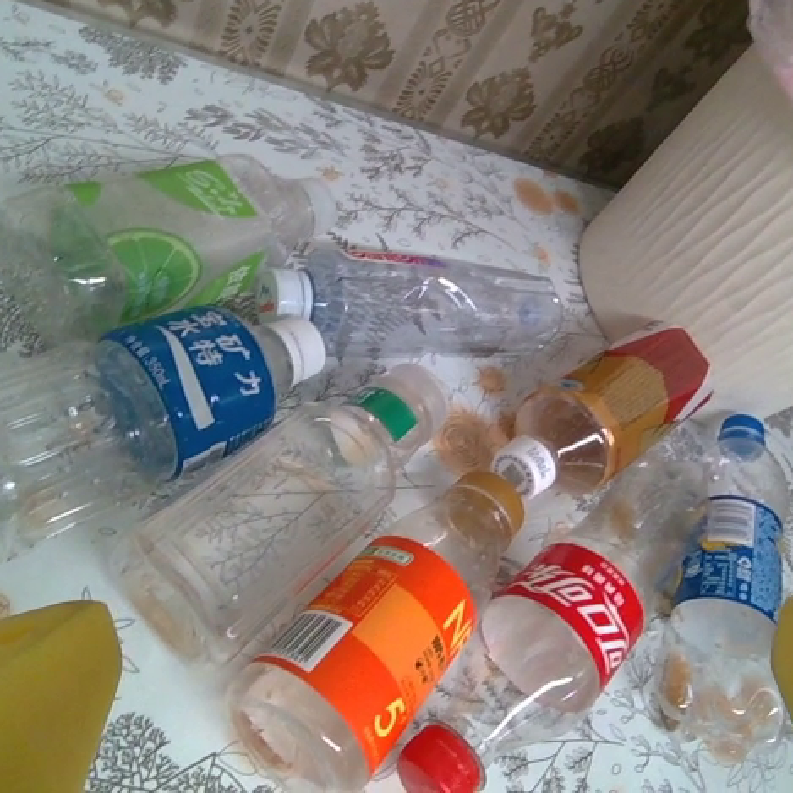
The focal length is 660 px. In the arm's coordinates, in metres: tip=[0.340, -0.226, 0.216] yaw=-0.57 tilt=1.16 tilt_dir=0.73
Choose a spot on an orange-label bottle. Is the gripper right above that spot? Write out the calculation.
Orange-label bottle: at (376, 641)
Going straight down, the gripper lands at: (155, 769)
Gap right in the image ≈ 0.054 m
Gap up in the image ≈ 0.037 m
Image right, in the arm's axes = (cos(yaw), sin(yaw)) = (cos(-0.57), sin(-0.57)) = (0.842, -0.540)
Image up, in the arm's axes = (-sin(yaw), cos(yaw)) = (0.540, 0.842)
Move = gap right × image right + gap up × image up = 0.054 × (0.842, -0.540) + 0.037 × (0.540, 0.842) = (0.065, 0.002) m
New position = tip + move = (0.340, -0.226) + (0.065, 0.002) = (0.405, -0.224) m
Length of the move = √(0.065² + 0.002²) = 0.065 m
Lined up (within 0.02 m)? 0.065 ≥ 0.02, so no
